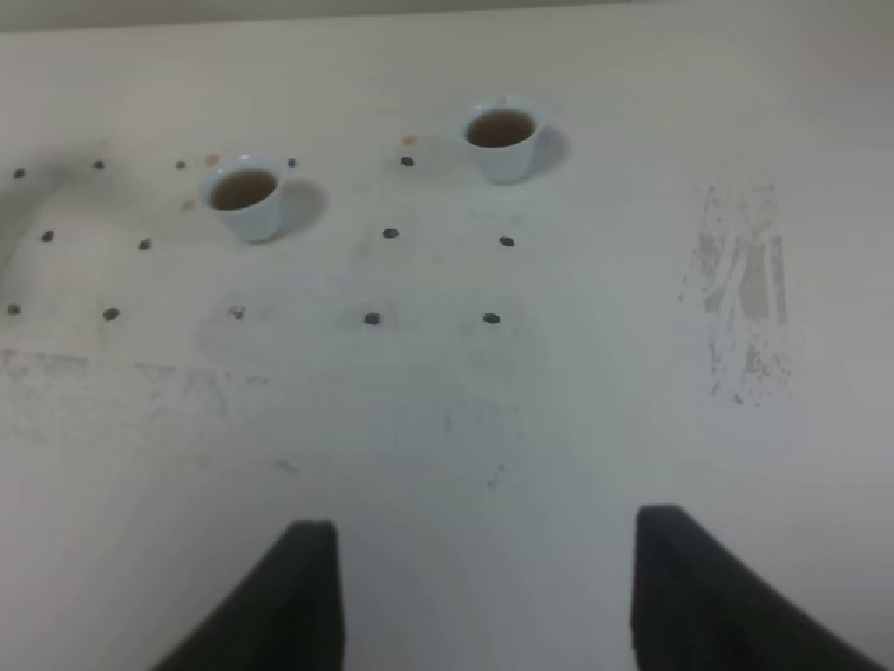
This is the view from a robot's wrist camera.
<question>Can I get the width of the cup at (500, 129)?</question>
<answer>About 5.0 cm, judging by the image.</answer>
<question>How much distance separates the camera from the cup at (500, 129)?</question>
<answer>I'd estimate 54.9 cm.</answer>
